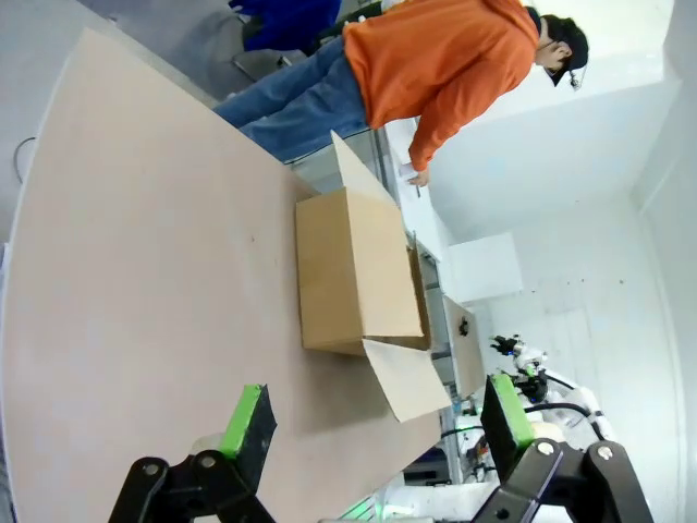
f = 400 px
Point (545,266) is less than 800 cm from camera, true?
yes
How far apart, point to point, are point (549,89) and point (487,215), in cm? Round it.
136 cm
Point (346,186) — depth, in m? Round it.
0.63 m
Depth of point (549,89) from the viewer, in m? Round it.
1.82 m
